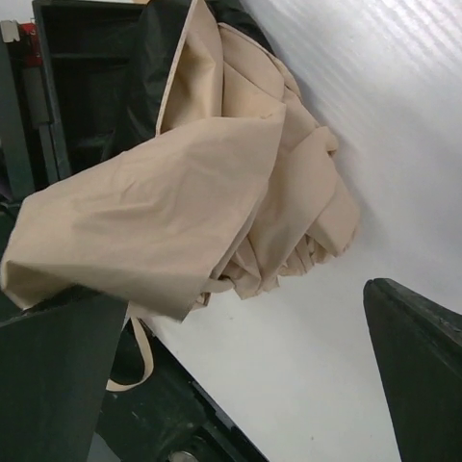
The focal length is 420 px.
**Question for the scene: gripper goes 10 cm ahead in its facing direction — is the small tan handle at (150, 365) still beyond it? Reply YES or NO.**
NO

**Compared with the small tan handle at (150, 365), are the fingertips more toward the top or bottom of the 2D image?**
top

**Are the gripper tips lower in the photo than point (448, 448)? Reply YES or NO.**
NO

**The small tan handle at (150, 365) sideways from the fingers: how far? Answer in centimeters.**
8.2 cm to the left

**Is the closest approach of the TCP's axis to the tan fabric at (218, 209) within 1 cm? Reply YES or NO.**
NO

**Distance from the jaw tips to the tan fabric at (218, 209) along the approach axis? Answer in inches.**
0.4 in

